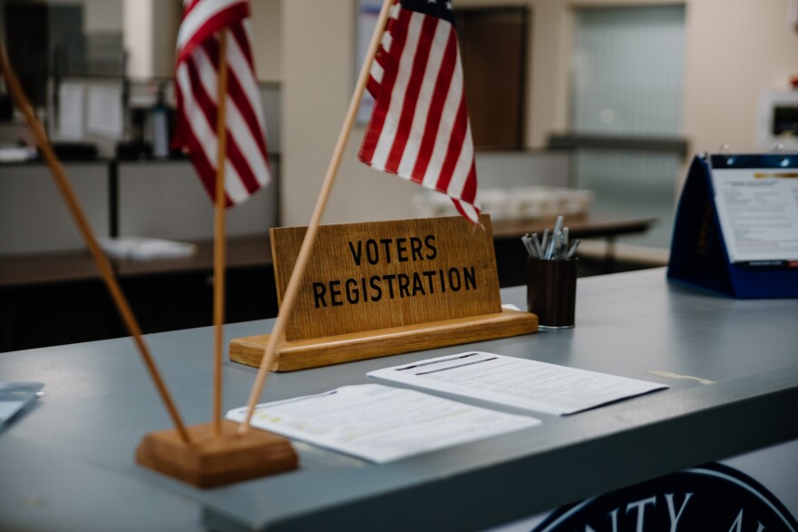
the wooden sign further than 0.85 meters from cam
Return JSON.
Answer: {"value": true}
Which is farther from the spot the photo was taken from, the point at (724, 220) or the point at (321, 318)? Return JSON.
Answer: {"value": "point at (724, 220)"}
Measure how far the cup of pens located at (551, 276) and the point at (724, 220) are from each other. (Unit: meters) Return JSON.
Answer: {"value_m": 0.43}
